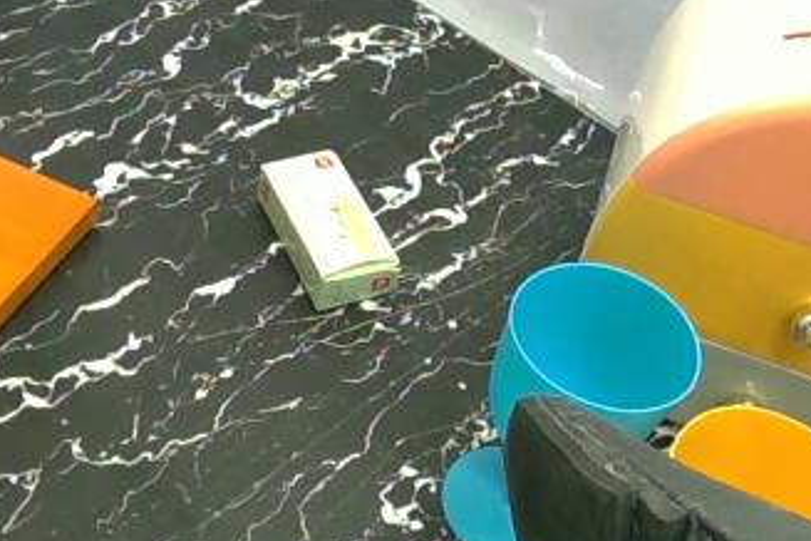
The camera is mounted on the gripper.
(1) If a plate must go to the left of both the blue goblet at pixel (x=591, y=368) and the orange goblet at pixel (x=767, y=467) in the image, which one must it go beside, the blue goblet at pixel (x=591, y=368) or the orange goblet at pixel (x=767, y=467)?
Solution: the blue goblet
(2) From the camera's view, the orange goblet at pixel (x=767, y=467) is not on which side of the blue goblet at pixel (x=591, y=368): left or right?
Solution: left
